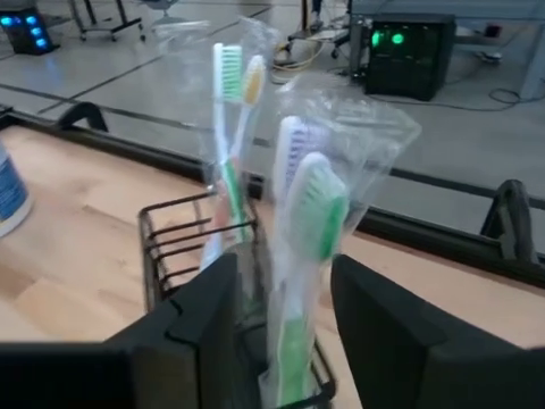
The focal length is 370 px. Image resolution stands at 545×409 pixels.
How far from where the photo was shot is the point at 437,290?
0.307 metres

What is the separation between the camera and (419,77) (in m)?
2.566

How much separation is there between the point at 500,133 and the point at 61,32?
17.085 feet

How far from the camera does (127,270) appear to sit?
0.338 m

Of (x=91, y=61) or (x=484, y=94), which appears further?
(x=91, y=61)

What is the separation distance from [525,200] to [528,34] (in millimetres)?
3647

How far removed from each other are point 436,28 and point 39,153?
2518mm

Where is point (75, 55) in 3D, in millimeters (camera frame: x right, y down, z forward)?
(-2232, -1691, 4033)

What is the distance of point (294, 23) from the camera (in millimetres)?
4035

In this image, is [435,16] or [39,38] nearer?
[435,16]

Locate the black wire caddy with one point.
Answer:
[187, 243]

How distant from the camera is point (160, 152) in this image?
1.559 ft

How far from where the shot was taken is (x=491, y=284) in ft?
0.999

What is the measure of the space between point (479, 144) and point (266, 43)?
7.351 feet

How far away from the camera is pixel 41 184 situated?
1.515 feet

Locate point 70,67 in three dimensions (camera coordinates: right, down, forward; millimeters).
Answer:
(-2087, -1416, 3685)

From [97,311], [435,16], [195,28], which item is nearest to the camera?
[195,28]

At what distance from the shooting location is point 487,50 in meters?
3.092
